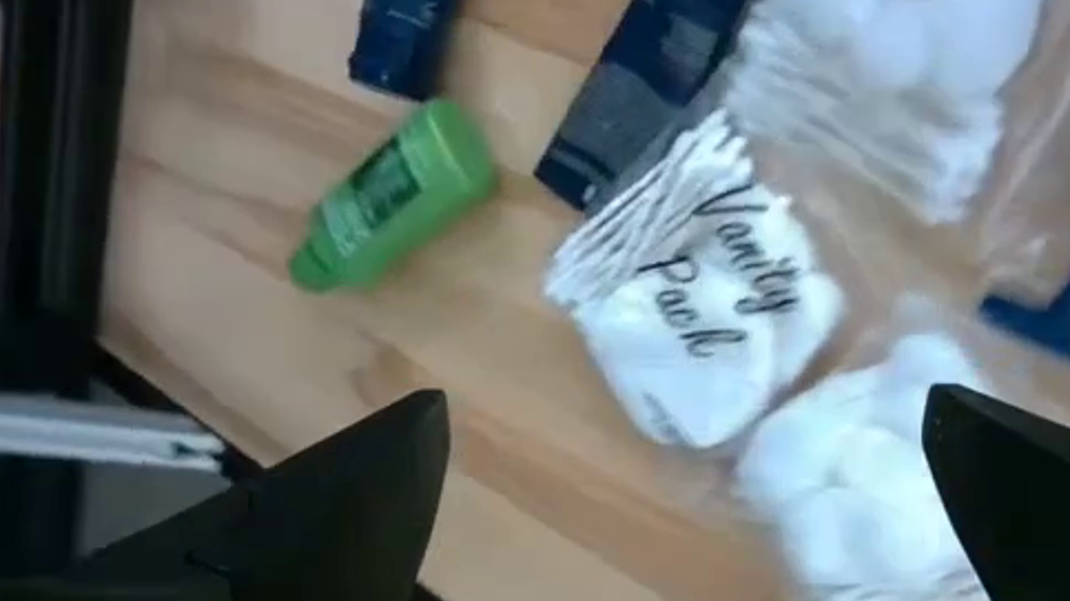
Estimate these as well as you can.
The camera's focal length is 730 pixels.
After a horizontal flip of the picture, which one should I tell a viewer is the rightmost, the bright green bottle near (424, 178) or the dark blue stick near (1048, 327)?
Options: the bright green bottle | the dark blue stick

the bright green bottle

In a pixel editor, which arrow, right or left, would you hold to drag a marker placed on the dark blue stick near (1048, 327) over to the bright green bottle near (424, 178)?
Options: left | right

left

